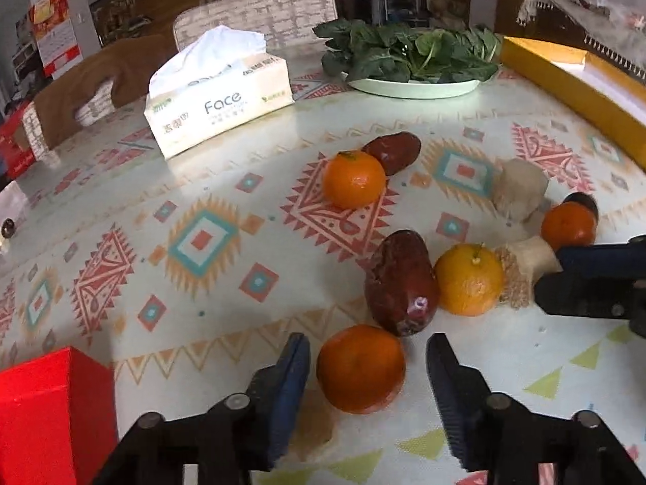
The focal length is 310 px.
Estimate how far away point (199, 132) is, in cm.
23.9
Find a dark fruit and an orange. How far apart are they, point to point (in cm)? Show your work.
Dark fruit: at (401, 292), depth ≈ 12.5 cm
Orange: at (362, 365), depth ≈ 10.5 cm
Gap in the image plane ≈ 2.8 cm
Depth gap = 12.5 - 10.5 = 2.0 cm
Total distance = √(gap in the image plane² + depth gap²) = √(2.8² + 2.0²) = 3.4 cm
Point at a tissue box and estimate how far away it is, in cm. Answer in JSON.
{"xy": [184, 116], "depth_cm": 22.0}
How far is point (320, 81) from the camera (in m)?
0.323
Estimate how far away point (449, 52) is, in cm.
24.4
